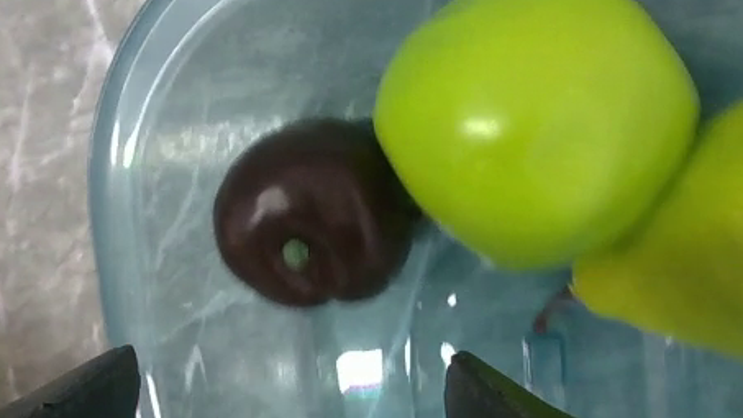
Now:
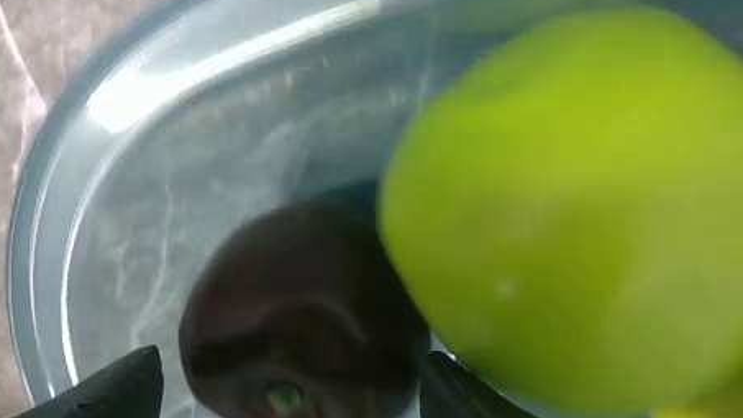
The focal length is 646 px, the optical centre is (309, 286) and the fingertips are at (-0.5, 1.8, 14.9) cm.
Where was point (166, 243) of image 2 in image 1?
[198, 168]
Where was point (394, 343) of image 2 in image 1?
[390, 225]
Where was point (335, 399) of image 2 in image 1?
[338, 255]
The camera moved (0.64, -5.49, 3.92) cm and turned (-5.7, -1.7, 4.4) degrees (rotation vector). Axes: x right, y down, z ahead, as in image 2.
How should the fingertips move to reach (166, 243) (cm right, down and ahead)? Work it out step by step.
Same point in image 1: (198, 168)
Lens distortion: small
Without the rotation = (198, 168) rotated by (5.7, 1.7, -4.4) degrees = (204, 109)
Shift in y = 109 − 243 = -134 px
Pixels from centre = 109 − 286 = -177 px
Depth = (focal length × move down − pixels from centre × move ahead) ÷ shift = (646 × (-5.49) − (-177) × 3.92) ÷ (-134) = (-3546.54 − (-693.84)) ÷ (-134) = -2852.7 ÷ (-134) = 21.3 cm
Right of the camera = (x − centre x) × depth ÷ focal length = (166 − 309) × 21.3 ÷ 646 = -4.7 cm
Down from the camera = (y − centre y) × depth ÷ focal length = (243 − 286) × 21.3 ÷ 646 = -1.4 cm
From the fingertips = (right, down, depth) − fingertips = (-4.7, -1.4, 21.3) − (-0.5, 1.8, 14.9) = (-4.2, -3.2, 6.4) cm
Between the fingers? no
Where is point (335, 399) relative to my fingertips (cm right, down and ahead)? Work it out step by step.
Same point in image 1: (338, 255)
Lens distortion: small
Without the rotation = (338, 255) rotated by (5.7, 1.7, -4.4) degrees = (353, 187)
Shift in y = 187 − 399 = -212 px
Pixels from centre = 187 − 286 = -99 px
Depth = (focal length × move down − pixels from centre × move ahead) ÷ shift = (646 × (-5.49) − (-99) × 3.92) ÷ (-212) = (-3546.54 − (-388.08)) ÷ (-212) = -3158.46 ÷ (-212) = 14.9 cm
Right of the camera = (x − centre x) × depth ÷ focal length = (335 − 309) × 14.9 ÷ 646 = 0.6 cm
Down from the camera = (y − centre y) × depth ÷ focal length = (399 − 286) × 14.9 ÷ 646 = 2.6 cm
From the fingertips = (right, down, depth) − fingertips = (0.6, 2.6, 14.9) − (-0.5, 1.8, 14.9) = (1.1, 0.8, 0.0) cm
Between the fingers? yes
